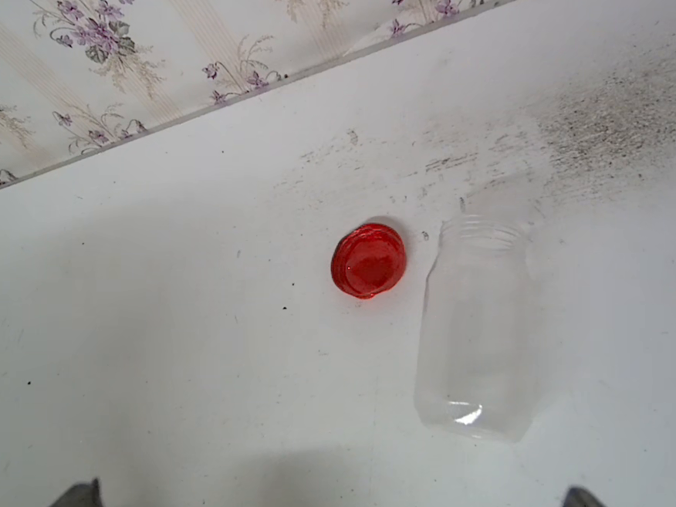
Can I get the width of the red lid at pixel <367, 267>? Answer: It's about 6.5 cm across.
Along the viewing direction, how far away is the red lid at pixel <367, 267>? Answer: Close to 44.3 cm.
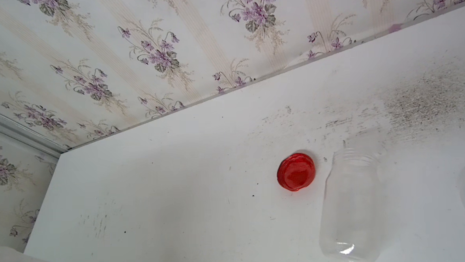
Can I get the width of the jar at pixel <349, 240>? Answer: It's about 7.4 cm across.
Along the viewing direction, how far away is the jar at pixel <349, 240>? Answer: Close to 36.4 cm.
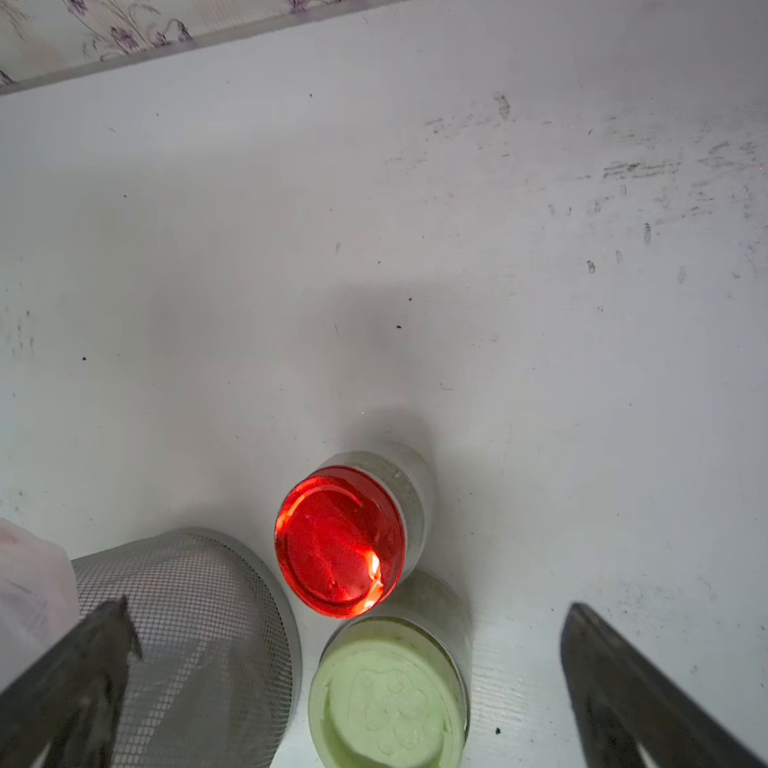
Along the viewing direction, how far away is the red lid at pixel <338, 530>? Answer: Close to 21.2 cm.
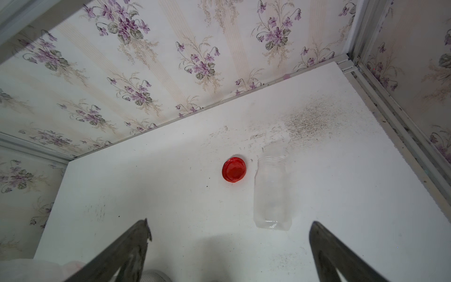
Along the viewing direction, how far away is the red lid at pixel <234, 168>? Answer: Close to 42.6 cm.
